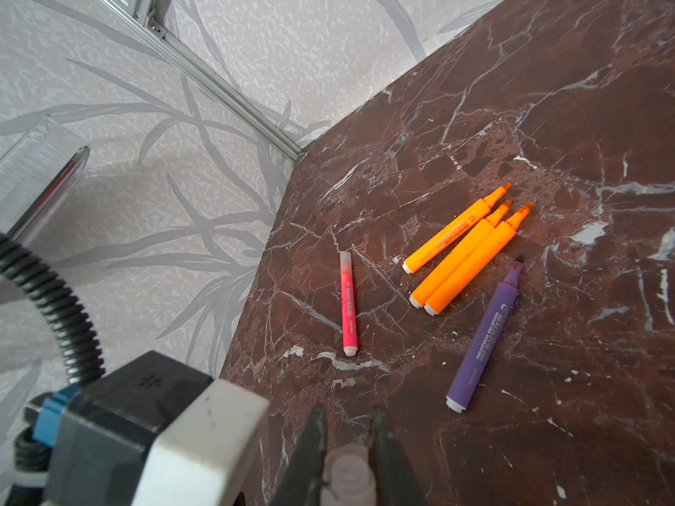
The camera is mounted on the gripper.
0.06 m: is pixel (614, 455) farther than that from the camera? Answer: yes
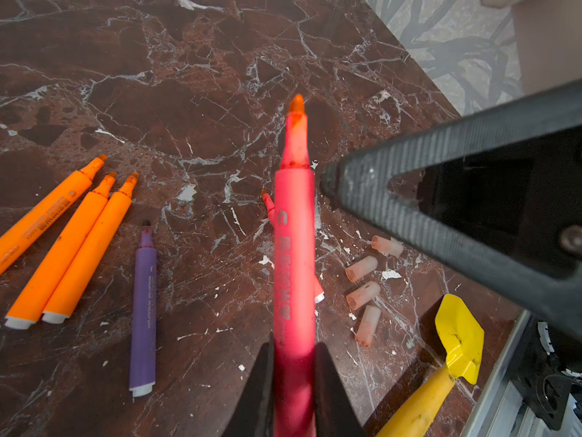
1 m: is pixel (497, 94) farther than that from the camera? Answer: no
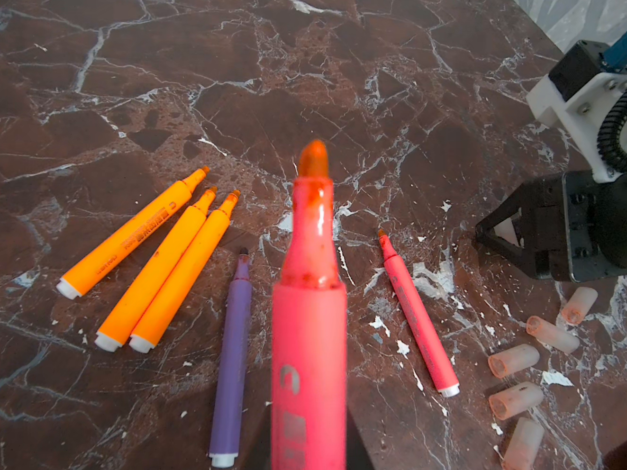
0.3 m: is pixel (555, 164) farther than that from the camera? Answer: yes
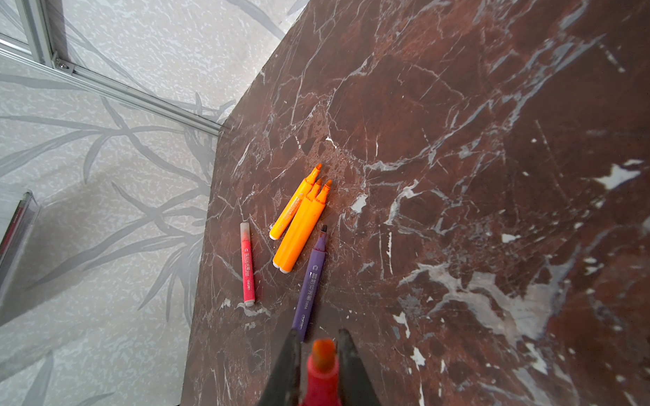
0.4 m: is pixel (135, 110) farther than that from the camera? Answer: yes
